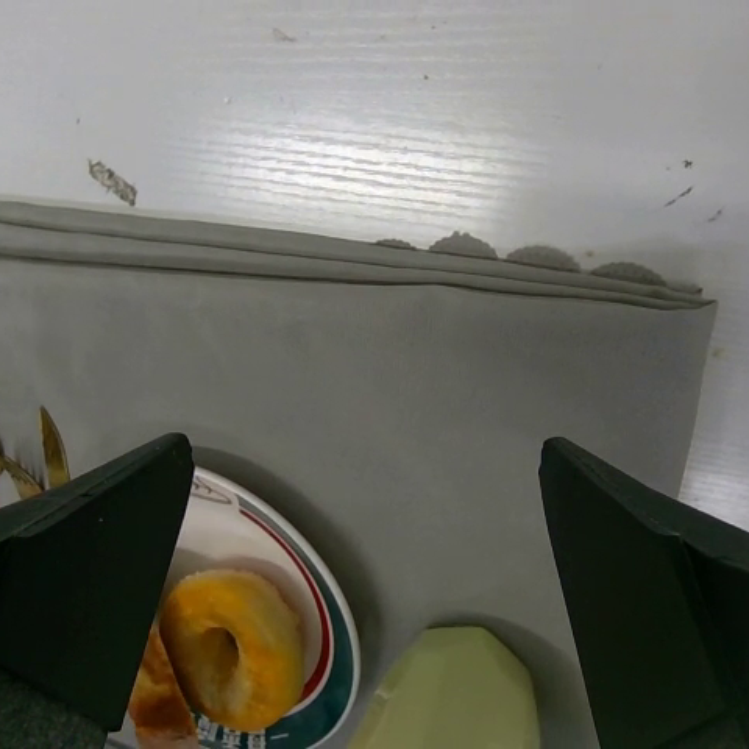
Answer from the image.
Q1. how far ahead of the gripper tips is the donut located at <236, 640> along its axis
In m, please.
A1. 0.013 m.

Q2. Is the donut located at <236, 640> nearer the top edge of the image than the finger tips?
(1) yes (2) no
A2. (2) no

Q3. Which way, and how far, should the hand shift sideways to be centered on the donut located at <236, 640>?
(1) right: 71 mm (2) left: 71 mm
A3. (2) left: 71 mm

